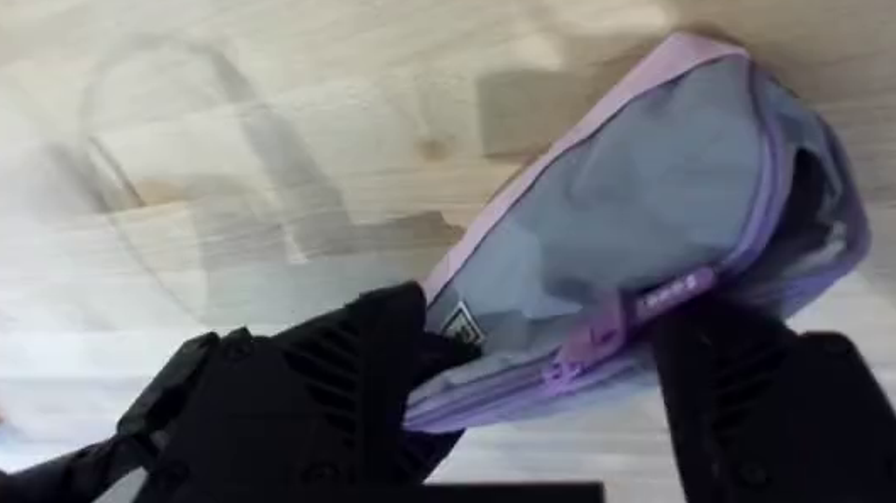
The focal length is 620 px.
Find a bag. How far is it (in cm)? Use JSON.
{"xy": [685, 200], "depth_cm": 18.5}
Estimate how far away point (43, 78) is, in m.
0.328
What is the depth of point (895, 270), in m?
0.256
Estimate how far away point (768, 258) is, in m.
0.200
